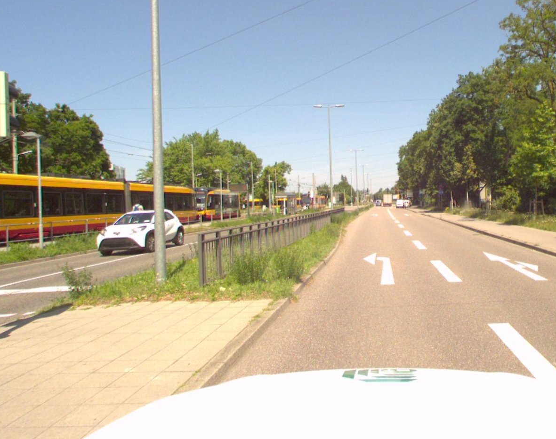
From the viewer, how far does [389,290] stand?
7.72 metres

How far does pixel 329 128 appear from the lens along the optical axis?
33779 mm

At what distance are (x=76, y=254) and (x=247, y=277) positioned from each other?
39.8 ft

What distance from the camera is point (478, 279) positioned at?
8.15 metres

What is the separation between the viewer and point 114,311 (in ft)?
23.1

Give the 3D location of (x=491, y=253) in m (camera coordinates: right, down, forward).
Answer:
(6.04, 0.98, 11.96)

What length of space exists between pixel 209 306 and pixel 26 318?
8.36 ft

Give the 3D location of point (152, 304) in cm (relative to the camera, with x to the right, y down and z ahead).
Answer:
(-171, 121, 725)

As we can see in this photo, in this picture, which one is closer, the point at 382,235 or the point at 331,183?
the point at 382,235

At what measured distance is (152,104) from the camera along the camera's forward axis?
8318 mm

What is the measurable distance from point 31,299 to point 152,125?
12.6 ft

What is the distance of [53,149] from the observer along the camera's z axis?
210ft

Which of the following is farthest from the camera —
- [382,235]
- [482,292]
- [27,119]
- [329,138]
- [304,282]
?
[27,119]

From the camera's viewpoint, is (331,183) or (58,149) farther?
(58,149)

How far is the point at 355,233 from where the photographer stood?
22.1m

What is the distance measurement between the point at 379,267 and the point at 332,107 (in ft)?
83.3

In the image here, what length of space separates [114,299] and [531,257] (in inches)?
372

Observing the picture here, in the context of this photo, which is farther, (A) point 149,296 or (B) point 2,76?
(A) point 149,296

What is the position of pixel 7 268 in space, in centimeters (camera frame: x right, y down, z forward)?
(-760, 138, 1550)

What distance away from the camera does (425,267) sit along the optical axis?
10.0 m

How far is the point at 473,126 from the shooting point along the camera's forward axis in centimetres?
4651

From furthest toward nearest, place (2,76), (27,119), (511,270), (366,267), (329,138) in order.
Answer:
(27,119) > (329,138) > (366,267) > (511,270) > (2,76)

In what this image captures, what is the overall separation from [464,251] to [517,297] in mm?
6610
